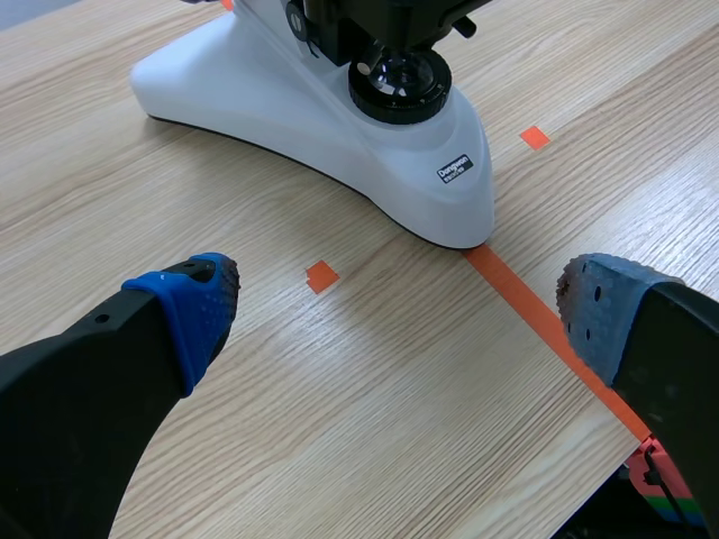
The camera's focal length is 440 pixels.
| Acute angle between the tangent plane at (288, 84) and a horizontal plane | 26 degrees |
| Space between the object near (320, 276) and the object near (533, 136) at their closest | 19.4 centimetres |
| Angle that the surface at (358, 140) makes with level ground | 56 degrees |
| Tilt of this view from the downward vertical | 27 degrees |
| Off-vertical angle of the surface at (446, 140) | 60 degrees |
